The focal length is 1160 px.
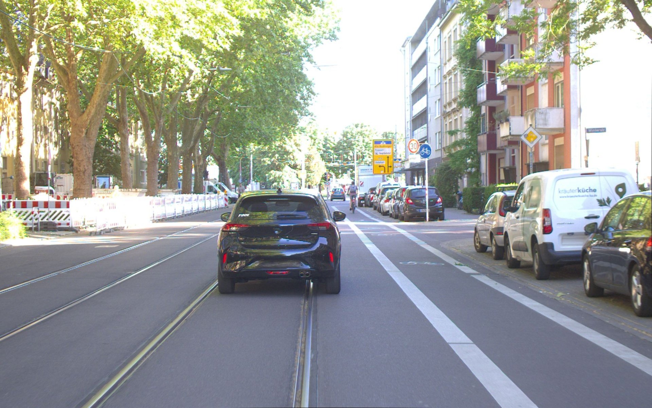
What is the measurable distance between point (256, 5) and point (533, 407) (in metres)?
38.2

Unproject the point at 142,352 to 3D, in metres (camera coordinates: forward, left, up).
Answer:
(10.61, 1.66, -1.38)

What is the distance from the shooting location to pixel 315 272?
49.9 ft

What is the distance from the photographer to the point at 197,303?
590 inches

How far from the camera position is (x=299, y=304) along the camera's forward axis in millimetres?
14842

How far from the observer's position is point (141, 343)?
1126cm

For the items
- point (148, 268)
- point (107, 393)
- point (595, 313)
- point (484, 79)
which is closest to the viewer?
point (107, 393)

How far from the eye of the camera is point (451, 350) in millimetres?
10839

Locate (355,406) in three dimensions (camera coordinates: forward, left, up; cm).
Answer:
(806, -22, -142)

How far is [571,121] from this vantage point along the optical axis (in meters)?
48.4

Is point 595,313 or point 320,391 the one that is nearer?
point 320,391

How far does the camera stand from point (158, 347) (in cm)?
1096

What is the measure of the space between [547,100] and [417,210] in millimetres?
10137

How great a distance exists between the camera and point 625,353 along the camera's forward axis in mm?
10742

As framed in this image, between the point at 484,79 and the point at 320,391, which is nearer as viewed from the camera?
the point at 320,391

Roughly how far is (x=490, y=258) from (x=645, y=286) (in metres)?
11.4

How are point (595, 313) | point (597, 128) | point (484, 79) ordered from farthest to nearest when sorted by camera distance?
point (484, 79) → point (597, 128) → point (595, 313)

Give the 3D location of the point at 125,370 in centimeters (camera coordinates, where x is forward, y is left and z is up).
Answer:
(958, 163, -139)

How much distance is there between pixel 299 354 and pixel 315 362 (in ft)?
0.87

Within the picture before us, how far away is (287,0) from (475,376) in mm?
45136

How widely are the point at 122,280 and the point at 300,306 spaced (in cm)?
510

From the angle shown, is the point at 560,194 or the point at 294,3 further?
the point at 294,3

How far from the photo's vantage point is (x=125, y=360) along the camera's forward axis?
33.4ft
